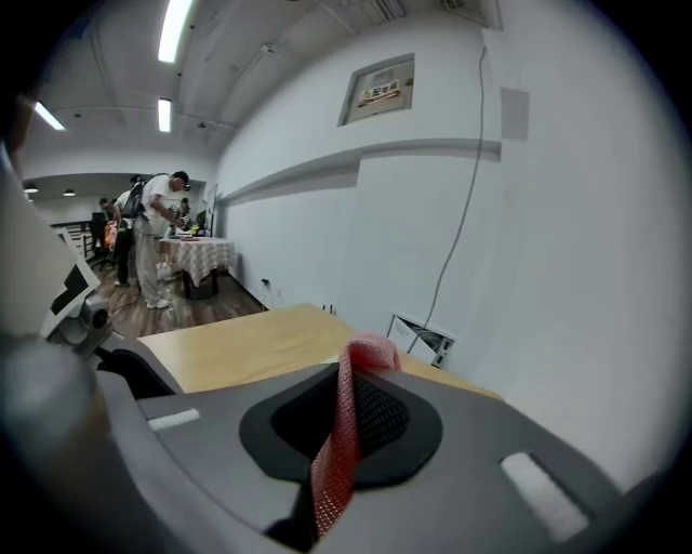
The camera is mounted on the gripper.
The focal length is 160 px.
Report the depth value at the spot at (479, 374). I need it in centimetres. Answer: 46.3
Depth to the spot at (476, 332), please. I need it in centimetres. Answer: 48.9
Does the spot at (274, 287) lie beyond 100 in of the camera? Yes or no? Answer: no
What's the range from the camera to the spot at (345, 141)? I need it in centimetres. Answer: 74.2
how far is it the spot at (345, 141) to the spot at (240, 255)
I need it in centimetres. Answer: 214.4
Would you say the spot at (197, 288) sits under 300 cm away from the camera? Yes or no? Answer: yes
